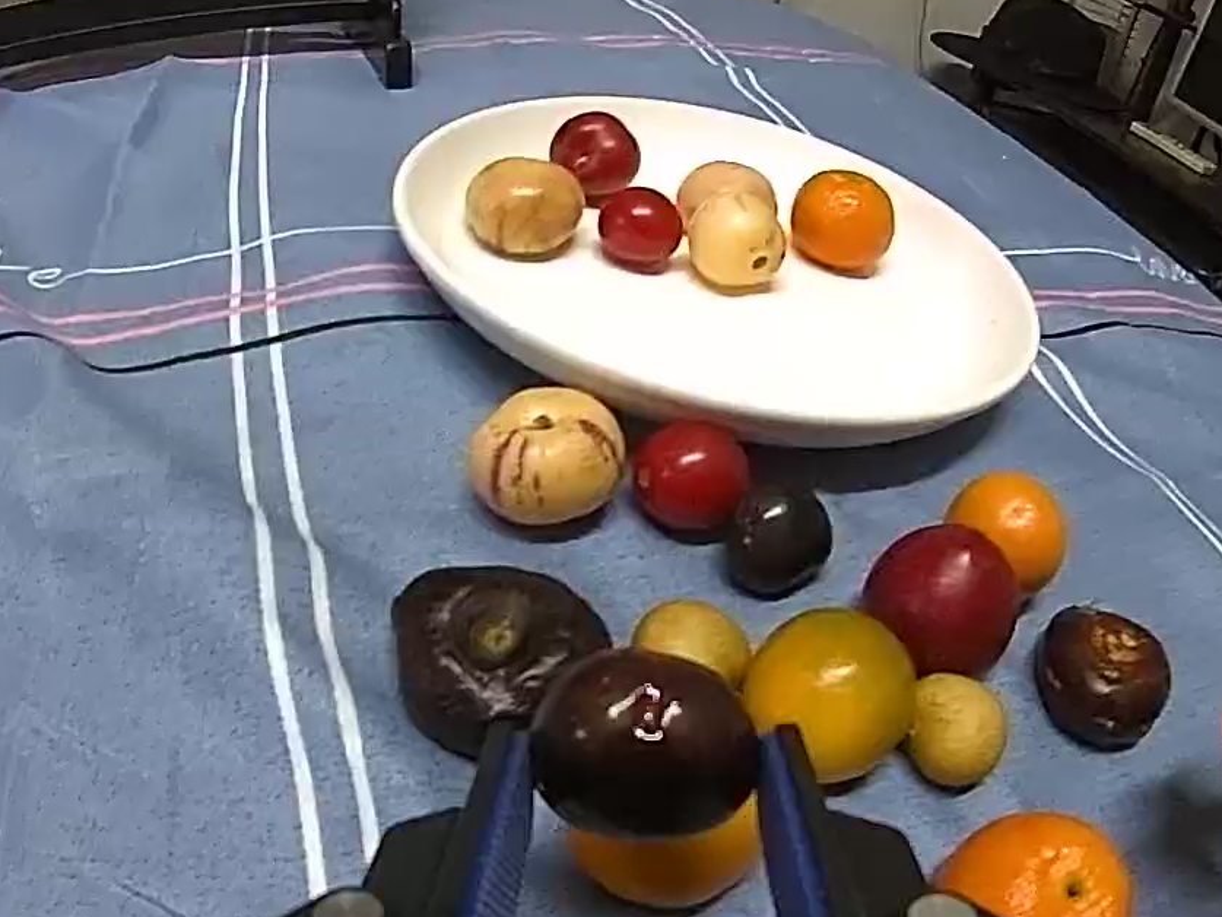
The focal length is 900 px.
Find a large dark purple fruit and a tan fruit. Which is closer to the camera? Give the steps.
Large dark purple fruit: at (644, 748), depth: about 10.9 cm
Tan fruit: at (548, 457), depth: about 22.7 cm
Depths: 10.9 < 22.7
Closer: large dark purple fruit
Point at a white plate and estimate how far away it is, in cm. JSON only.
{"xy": [824, 358], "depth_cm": 32.1}
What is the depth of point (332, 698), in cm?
18.6
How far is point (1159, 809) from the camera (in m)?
0.204
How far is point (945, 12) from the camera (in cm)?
129.0
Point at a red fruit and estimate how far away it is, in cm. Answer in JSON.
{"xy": [945, 589], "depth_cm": 20.7}
